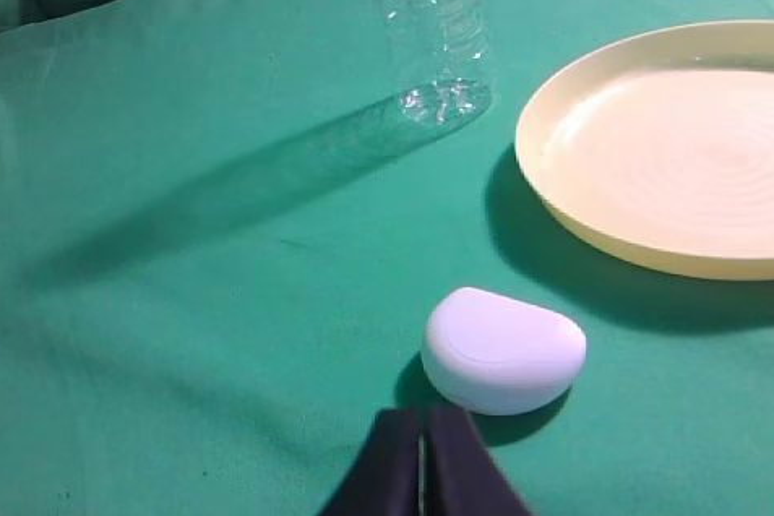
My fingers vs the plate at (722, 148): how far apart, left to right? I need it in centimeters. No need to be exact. From here, 14 cm right.
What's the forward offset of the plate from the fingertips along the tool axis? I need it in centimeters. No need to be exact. Something like 26 cm.
